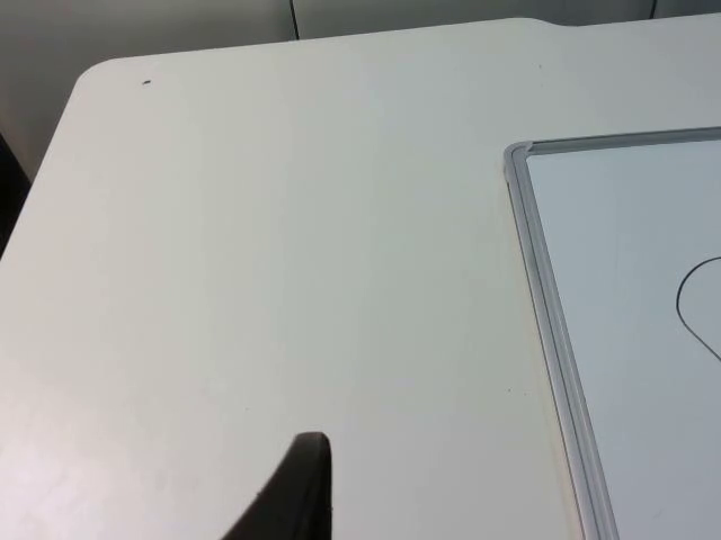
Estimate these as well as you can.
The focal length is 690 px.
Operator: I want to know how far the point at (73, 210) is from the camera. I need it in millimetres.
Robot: Roughly 602 mm.
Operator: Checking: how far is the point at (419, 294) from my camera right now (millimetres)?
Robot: Roughly 501 mm.
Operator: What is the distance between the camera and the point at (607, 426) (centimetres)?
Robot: Roughly 41.3 cm.
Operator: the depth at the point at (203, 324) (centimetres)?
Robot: Roughly 50.3 cm.
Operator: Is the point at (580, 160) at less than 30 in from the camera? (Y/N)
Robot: Y.
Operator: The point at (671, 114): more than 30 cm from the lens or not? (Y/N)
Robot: Y.
